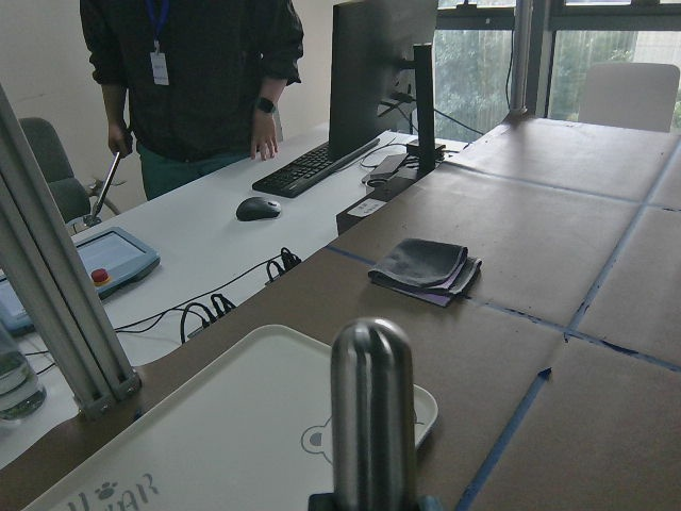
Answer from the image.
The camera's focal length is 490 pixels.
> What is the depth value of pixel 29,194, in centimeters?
Pixel 29,194 sits 44.1 cm from the camera.
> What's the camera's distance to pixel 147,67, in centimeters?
The estimated depth of pixel 147,67 from the camera is 135.5 cm.
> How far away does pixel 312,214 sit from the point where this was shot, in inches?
Pixel 312,214 is at a depth of 46.0 in.
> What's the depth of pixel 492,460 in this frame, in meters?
The camera is separated from pixel 492,460 by 0.468 m.
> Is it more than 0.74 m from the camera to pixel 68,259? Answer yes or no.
no
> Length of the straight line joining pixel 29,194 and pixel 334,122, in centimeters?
Straight-line distance, pixel 29,194 to pixel 334,122: 67.3 cm.
